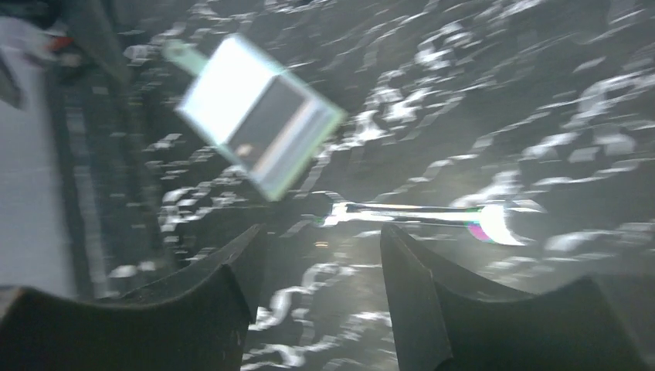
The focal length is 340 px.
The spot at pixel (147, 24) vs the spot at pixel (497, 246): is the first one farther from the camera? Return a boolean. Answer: True
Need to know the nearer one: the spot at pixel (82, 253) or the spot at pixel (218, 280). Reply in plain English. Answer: In the depth comparison of the spot at pixel (82, 253) and the spot at pixel (218, 280), the closer one is the spot at pixel (218, 280).
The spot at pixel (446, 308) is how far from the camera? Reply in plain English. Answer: Relative to the camera, the spot at pixel (446, 308) sits at a depth of 2.8 inches.
